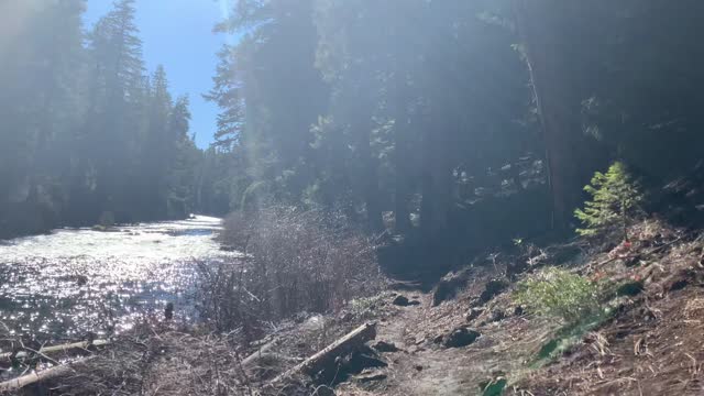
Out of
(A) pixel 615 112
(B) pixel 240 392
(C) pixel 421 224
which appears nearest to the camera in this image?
(B) pixel 240 392

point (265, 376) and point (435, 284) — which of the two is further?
point (435, 284)

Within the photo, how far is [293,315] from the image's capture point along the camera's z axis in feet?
33.8

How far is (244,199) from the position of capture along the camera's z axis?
32.4 m

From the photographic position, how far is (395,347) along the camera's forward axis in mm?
7953

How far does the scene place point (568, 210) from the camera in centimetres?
1284

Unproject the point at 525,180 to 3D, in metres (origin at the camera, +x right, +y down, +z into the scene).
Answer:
(6.20, -0.61, 23.41)

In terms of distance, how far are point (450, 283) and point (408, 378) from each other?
19.1 feet

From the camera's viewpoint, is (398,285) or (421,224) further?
(421,224)

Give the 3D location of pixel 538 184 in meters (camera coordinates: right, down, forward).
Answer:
(5.98, -0.44, 20.97)

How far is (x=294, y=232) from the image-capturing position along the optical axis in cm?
1461

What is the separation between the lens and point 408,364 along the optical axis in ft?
23.0

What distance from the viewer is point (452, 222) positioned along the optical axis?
823 inches

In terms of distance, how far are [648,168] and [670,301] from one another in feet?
29.5

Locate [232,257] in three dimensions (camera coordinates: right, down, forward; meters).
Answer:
(-3.89, 1.95, 21.31)

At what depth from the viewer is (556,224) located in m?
13.5

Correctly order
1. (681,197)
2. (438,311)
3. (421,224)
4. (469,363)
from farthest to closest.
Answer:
(421,224), (438,311), (681,197), (469,363)

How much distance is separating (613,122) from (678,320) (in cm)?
1105

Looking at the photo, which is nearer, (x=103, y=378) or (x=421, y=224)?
(x=103, y=378)

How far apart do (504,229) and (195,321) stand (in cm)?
1023

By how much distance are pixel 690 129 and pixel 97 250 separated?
20.3 metres

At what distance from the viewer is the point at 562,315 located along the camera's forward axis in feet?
17.8

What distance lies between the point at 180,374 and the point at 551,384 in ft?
8.47
